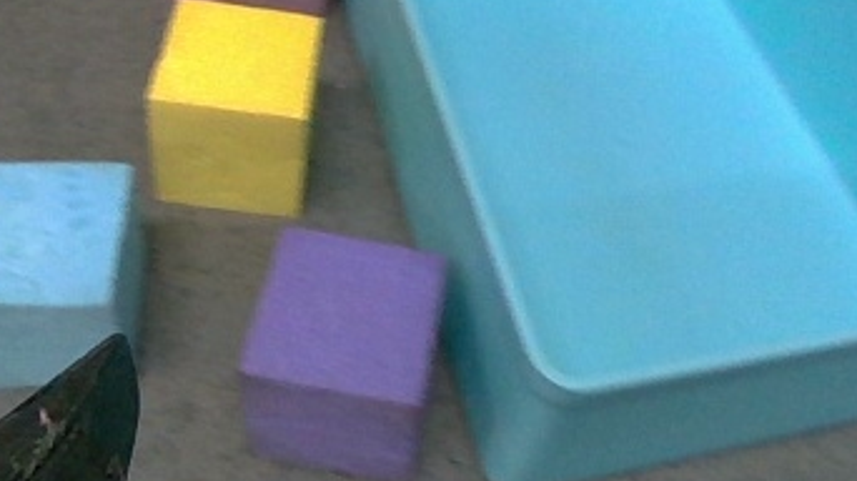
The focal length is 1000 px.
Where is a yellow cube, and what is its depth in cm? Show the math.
Location: (231, 88)
Endpoints: (217, 205), (240, 6)
Size in the image = sqrt((240 - 217)**2 + (205 - 6)**2) = 200 px
Real size ~ 8.1 cm
Depth = focal length * real size / size in the image = 1000 * 8.1 / 200 = 40.5 cm
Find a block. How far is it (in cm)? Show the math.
Location: (337, 359)
Endpoints: (320, 468), (356, 238)
Size in the image = sqrt((356 - 320)**2 + (468 - 238)**2) = 233 px
Real size ~ 7.9 cm
Depth = focal length * real size / size in the image = 1000 * 7.9 / 233 = 33.9 cm
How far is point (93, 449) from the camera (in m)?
0.088
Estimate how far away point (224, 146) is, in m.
0.383
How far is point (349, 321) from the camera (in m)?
0.319
